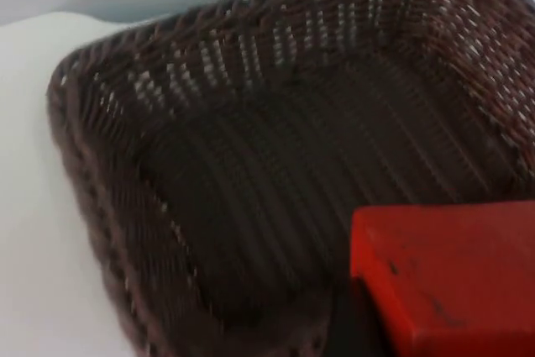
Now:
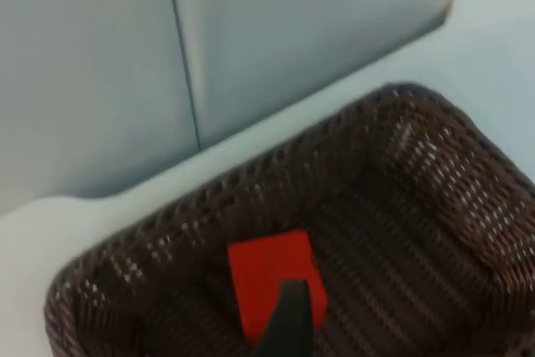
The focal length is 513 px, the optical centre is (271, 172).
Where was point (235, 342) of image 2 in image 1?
[240, 176]
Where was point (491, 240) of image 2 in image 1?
[522, 118]
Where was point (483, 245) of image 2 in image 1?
[512, 124]
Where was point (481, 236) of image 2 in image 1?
[512, 113]
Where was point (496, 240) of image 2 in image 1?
[528, 119]
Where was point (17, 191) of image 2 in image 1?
out of view
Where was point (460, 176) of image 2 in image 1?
[500, 46]
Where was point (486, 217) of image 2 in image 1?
[520, 92]
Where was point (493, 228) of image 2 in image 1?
[525, 105]
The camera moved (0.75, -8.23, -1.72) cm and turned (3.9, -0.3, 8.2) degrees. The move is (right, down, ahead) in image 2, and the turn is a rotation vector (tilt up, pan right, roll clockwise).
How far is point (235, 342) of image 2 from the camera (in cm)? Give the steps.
Same point in image 1: (240, 176)
Lens distortion: small
Without the rotation = (240, 176) rotated by (-3.9, 0.3, -8.2) degrees = (246, 215)
Disparity in y = 215 - 342 = -127 px
Pixels from centre = 215 - 172 = 43 px
Depth = (focal length · move down - pixels from centre · move ahead) / disparity = (513 · (-8.23) - 43 · (-1.72)) / (-127) = (-4221.99 - (-73.96)) / (-127) = -4148.03 / (-127) = 32.7 cm
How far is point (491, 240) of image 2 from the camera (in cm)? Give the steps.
Same point in image 1: (522, 118)
Lens distortion: small
Without the rotation = (522, 118) rotated by (-3.9, 0.3, -8.2) degrees = (516, 118)
Disparity in y = 118 - 240 = -122 px
Pixels from centre = 118 - 172 = -54 px
Depth = (focal length · move down - pixels from centre · move ahead) / disparity = (513 · (-8.23) - (-54) · (-1.72)) / (-122) = (-4221.99 - 92.88) / (-122) = -4314.87 / (-122) = 35.4 cm
